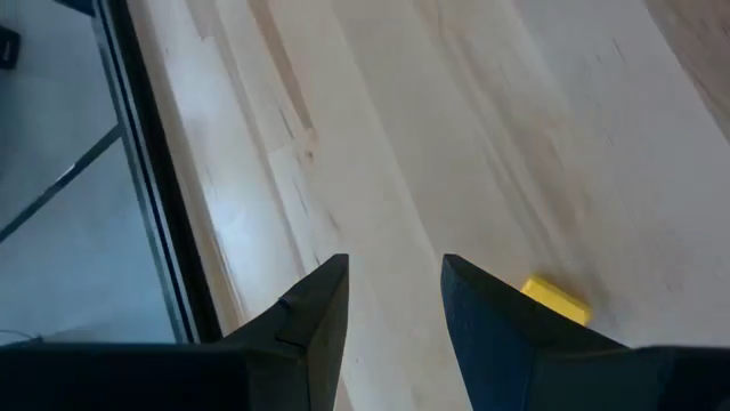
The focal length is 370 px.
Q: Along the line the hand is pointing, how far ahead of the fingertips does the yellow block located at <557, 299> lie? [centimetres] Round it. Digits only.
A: 5
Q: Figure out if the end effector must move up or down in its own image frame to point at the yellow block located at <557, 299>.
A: down
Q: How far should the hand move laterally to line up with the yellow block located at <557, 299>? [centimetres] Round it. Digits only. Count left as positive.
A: -8
